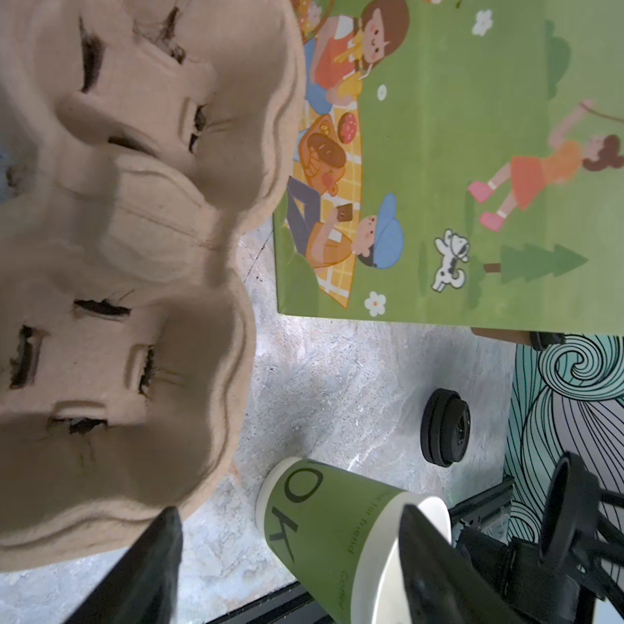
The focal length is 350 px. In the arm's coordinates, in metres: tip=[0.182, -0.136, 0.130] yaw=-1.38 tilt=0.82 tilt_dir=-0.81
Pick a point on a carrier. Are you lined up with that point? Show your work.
Carrier: at (57, 378)
Where the gripper would land if lowered straight down: (165, 438)
Offset right in the picture ≈ -0.035 m
Offset up in the picture ≈ 0.027 m
Picture right, in the arm's axes = (cos(yaw), sin(yaw)) = (cos(-1.38), sin(-1.38)) = (0.190, -0.982)
Picture up, in the arm's axes = (-sin(yaw), cos(yaw)) = (0.982, 0.190)
Move = offset right × picture right + offset up × picture up = -0.035 × (0.190, -0.982) + 0.027 × (0.982, 0.190) = (0.020, 0.040) m
Goal = tip + move = (0.182, -0.136) + (0.020, 0.040) = (0.202, -0.096) m
Distance to move = √(0.020² + 0.040²) = 0.045 m
Lined up (within 0.02 m)? 0.045 ≥ 0.02, so no
